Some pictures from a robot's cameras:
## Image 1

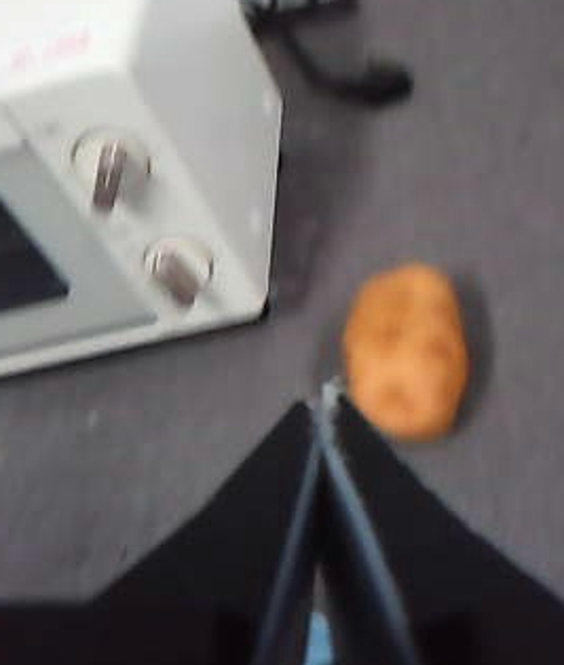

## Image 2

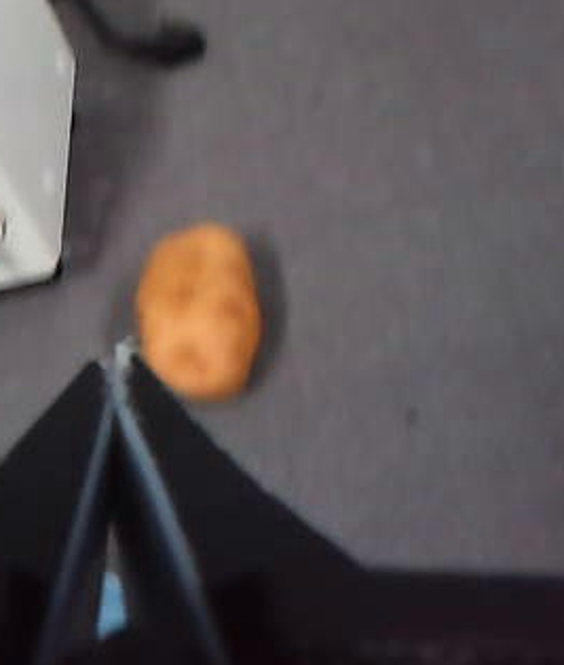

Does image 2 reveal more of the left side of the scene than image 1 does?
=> no
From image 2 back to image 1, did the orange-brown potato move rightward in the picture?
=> yes
